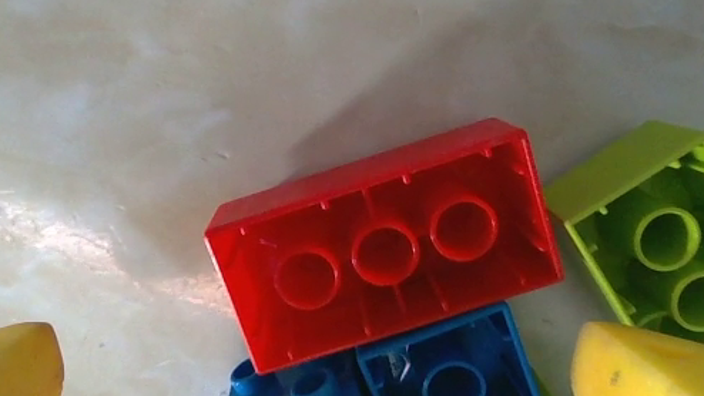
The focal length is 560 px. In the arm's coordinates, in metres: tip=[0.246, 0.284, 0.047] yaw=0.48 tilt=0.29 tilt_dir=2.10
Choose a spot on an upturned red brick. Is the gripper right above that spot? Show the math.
Upturned red brick: at (386, 241)
Going straight down, the gripper lands at: (319, 303)
Error right in the image ≈ 0.013 m
Error up in the image ≈ 0.012 m
Image right, in the arm's axes = (cos(yaw), sin(yaw)) = (cos(0.48), sin(0.48)) = (0.887, 0.462)
Image up, in the arm's axes = (-sin(yaw), cos(yaw)) = (-0.462, 0.887)
Move = error right × image right + error up × image up = 0.013 × (0.887, 0.462) + 0.012 × (-0.462, 0.887) = (0.006, 0.017) m
New position = tip + move = (0.246, 0.284) + (0.006, 0.017) = (0.252, 0.301) m
Length of the move = √(0.006² + 0.017²) = 0.018 m
Lined up (within 0.02 m)? 0.018 < 0.02, so yes
